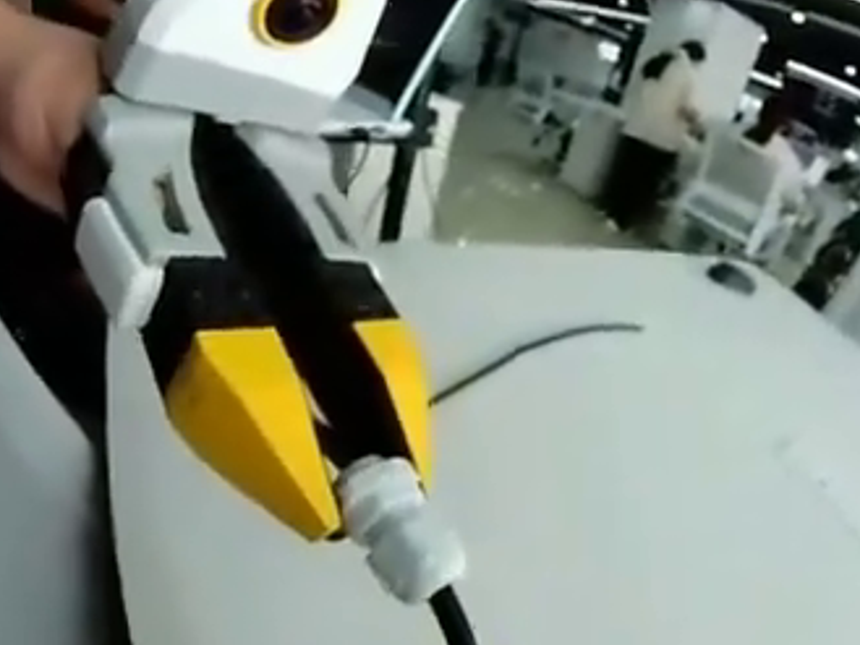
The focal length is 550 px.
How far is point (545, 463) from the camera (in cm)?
41.1
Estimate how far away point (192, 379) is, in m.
0.105
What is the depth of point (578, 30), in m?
4.317
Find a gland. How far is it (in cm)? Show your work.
Pixel: (401, 531)
Endpoints: (353, 463), (439, 588)
Size in pixels = √((439 − 353)² + (588 − 463)²) = 152 px
Real size ≈ 3.2 cm
Distance = focal length × real size ÷ size in pixels = 550 × 3.2 ÷ 152 = 11.6 cm
